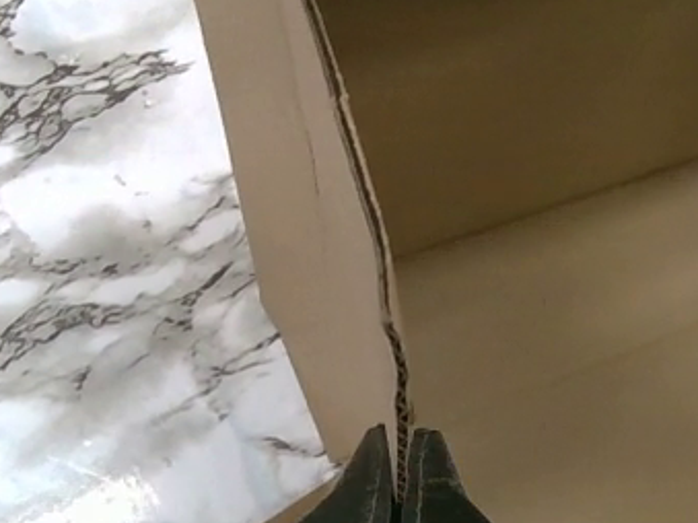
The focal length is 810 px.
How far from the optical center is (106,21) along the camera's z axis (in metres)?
0.30

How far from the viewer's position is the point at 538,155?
0.25 meters

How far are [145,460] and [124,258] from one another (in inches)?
2.58

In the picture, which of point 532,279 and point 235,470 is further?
point 532,279

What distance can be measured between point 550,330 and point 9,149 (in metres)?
0.19

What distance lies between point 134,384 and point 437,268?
107 millimetres

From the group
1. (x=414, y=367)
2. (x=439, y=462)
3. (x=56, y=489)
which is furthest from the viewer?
(x=414, y=367)

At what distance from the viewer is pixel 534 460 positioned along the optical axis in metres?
0.27

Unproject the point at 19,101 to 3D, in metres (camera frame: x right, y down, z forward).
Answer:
(-0.107, -0.051, 0.284)

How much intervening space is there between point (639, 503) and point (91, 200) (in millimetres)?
212

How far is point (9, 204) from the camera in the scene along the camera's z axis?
27.2 centimetres

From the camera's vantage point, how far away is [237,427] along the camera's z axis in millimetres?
260

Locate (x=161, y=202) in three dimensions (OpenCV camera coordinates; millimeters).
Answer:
(-61, -19, 280)

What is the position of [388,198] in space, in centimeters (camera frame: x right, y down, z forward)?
(1.2, -1.8, 23.7)

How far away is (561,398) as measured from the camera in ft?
0.90

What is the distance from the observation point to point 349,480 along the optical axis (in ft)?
0.38

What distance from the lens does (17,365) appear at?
25.6 centimetres

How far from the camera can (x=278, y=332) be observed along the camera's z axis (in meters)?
0.27

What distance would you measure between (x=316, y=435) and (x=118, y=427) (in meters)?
0.06

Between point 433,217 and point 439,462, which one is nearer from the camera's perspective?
point 439,462

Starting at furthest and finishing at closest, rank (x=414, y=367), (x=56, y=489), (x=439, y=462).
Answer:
(x=414, y=367) → (x=56, y=489) → (x=439, y=462)

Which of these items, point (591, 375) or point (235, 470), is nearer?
point (235, 470)
